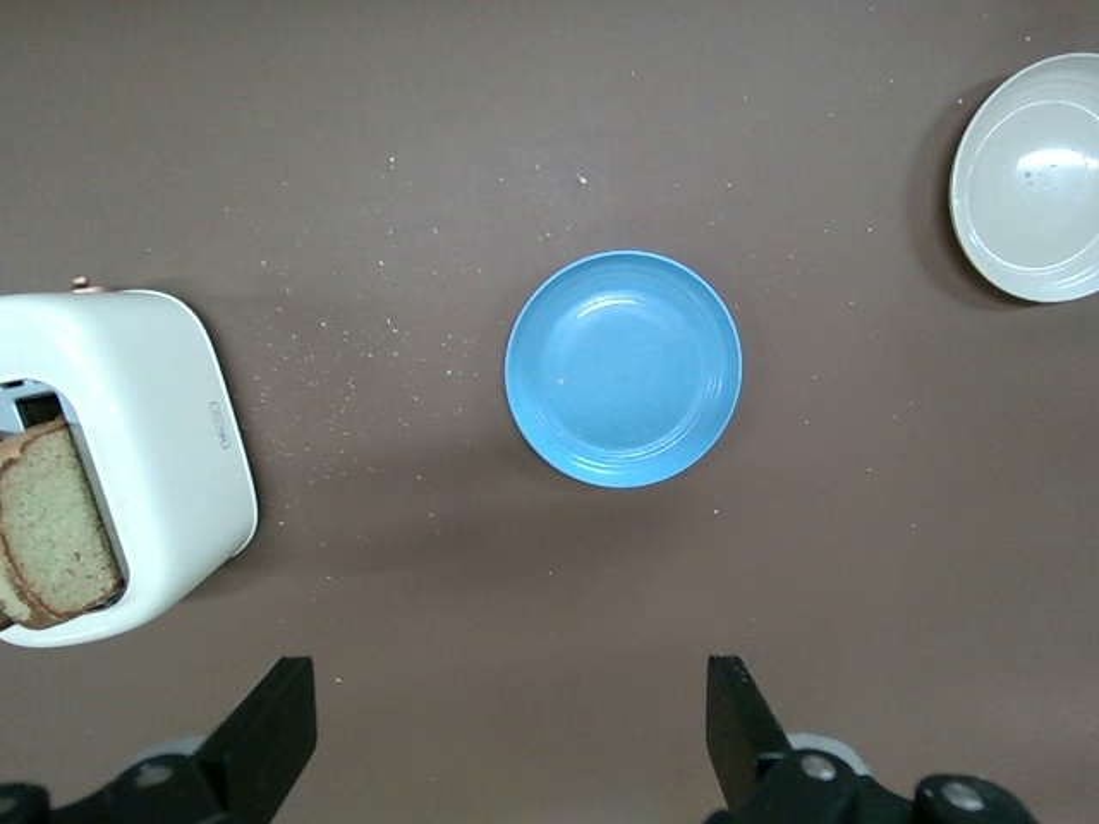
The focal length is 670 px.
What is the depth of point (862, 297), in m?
0.58
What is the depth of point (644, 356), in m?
0.57
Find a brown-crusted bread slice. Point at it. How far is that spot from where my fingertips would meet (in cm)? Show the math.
Where the fingertips would meet: at (514, 670), depth ≈ 16.4 cm
Brown-crusted bread slice: at (59, 565), depth ≈ 37.1 cm
Ahead = object depth - fingertip depth = 37.1 - 16.4 = 20.7 cm
Right of the fingertips ≈ -26.9 cm
Down from the fingertips ≈ 2.0 cm
Distance = √(ahead² + right² + down²) = √(20.7² + (-26.9)² + 2.0²) = 34.0 cm
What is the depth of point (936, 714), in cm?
65.9
